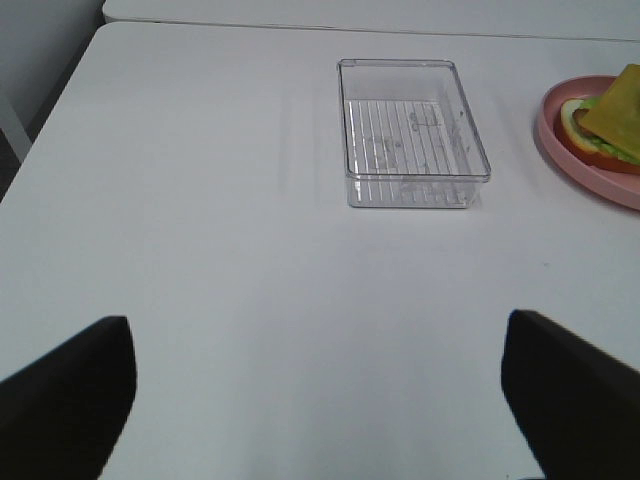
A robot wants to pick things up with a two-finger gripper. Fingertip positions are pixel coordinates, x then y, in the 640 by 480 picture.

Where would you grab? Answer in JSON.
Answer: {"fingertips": [[432, 125], [491, 150]]}

